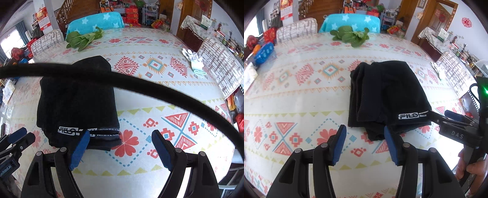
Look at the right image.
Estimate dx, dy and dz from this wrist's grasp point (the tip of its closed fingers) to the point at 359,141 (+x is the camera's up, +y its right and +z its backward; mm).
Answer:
(-46, -13, -50)

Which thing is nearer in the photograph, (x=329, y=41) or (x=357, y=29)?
(x=329, y=41)

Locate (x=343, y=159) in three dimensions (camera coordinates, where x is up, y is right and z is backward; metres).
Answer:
(-0.112, -0.043, -0.155)

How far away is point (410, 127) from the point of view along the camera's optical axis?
0.18 m

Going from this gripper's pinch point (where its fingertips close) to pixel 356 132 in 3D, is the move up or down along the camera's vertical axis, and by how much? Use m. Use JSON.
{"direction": "down", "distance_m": 0.028}

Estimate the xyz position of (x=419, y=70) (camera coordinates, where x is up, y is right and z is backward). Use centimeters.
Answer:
(14.6, 24.7, -36.2)

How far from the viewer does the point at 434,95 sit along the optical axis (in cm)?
29.6

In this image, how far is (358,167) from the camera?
15.2 cm

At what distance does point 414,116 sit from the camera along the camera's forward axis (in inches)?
6.54

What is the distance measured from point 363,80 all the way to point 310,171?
216 millimetres

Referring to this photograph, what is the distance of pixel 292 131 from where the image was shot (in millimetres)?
158

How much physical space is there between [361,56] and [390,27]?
342.5cm

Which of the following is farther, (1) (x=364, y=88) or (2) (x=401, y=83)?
(2) (x=401, y=83)

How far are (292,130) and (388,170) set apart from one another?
0.753ft

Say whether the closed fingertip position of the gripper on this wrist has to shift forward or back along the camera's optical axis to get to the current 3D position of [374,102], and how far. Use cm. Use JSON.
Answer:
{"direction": "forward", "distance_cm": 3.6}

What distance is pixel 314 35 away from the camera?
422mm

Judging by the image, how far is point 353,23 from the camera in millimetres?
514

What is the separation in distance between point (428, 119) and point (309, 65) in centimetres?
38.3

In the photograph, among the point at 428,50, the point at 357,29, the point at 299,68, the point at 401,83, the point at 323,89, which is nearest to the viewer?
the point at 401,83

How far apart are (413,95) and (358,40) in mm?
385

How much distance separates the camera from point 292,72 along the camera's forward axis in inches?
9.60

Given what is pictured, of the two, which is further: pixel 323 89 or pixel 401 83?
pixel 323 89

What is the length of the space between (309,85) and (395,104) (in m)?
0.23

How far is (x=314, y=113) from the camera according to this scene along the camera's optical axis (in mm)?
193

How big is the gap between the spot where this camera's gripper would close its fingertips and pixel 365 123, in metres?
0.04

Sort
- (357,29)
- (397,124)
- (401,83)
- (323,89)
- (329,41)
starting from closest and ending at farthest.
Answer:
(397,124) → (401,83) → (323,89) → (329,41) → (357,29)

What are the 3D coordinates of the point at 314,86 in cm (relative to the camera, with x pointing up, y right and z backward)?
(4.3, -14.2, -22.9)
